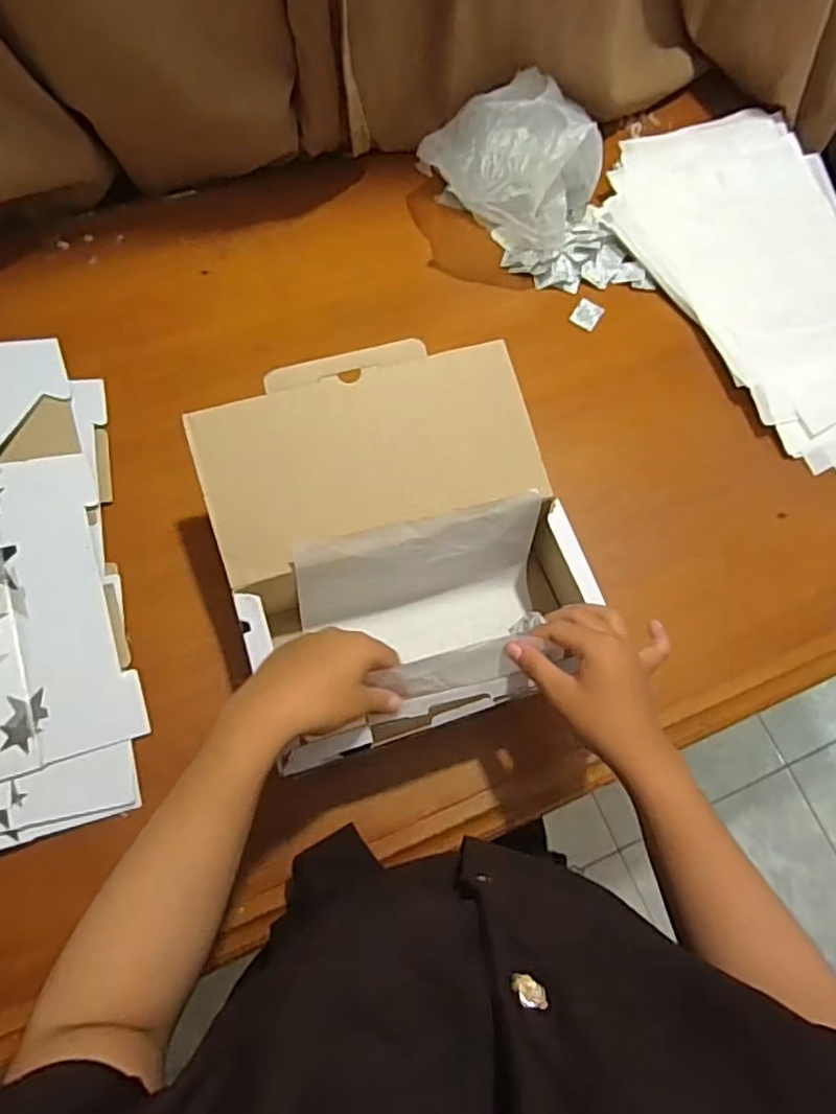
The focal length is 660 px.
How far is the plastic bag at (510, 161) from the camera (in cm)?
75.1
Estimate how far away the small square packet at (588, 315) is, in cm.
76.0
